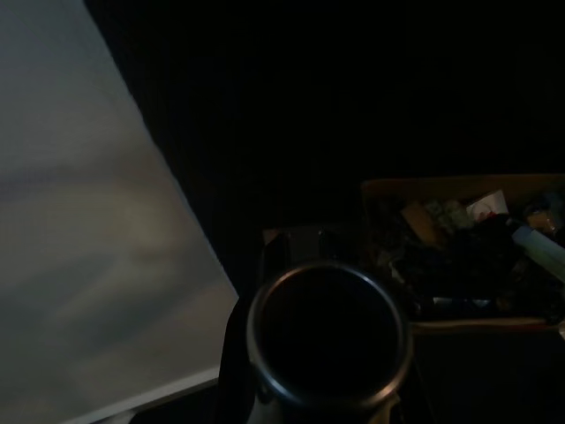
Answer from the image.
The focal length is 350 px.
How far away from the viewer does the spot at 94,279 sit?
about 52.3 cm

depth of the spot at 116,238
about 49.6 cm

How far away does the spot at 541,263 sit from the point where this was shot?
about 53.4 cm

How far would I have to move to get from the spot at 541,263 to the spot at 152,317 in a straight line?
about 61.9 cm

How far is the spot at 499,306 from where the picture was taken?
about 56.1 cm

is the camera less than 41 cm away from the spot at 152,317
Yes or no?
no

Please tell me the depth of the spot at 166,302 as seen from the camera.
about 56.8 cm

